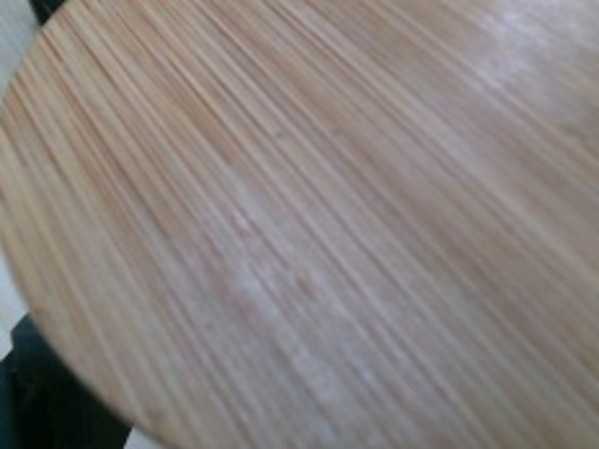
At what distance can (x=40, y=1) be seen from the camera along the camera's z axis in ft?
0.76

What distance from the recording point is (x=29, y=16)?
25.0cm

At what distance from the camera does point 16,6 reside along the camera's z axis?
25.3cm

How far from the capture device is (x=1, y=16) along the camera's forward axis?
24.9 centimetres

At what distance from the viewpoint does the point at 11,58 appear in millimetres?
233
